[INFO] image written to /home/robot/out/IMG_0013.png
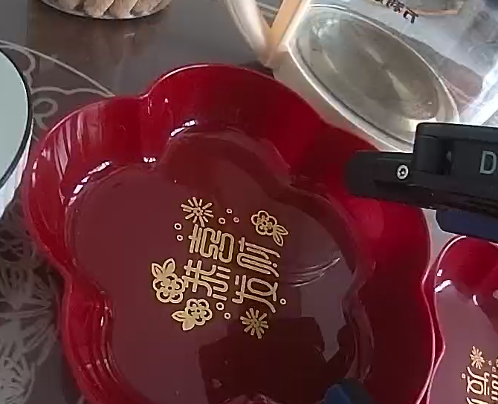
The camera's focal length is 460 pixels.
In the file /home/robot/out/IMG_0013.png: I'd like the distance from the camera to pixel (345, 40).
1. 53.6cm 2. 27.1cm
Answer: 2
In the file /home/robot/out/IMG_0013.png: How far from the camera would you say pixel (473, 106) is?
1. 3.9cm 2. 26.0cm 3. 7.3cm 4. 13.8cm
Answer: 2
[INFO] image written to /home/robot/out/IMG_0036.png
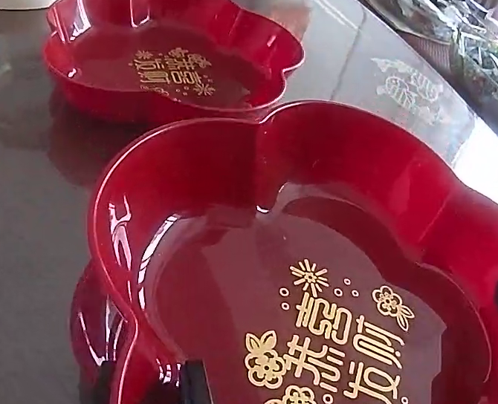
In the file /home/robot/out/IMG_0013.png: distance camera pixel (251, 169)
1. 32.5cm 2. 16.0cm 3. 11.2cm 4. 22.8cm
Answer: 4
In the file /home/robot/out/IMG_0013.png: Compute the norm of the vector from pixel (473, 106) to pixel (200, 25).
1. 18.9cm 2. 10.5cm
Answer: 1
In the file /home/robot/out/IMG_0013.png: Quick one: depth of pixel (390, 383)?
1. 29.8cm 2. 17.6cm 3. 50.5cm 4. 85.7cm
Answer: 2
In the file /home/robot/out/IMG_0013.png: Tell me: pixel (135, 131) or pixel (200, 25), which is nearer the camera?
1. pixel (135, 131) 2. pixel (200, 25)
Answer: 1
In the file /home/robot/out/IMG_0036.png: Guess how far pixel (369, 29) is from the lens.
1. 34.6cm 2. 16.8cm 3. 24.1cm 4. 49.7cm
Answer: 4
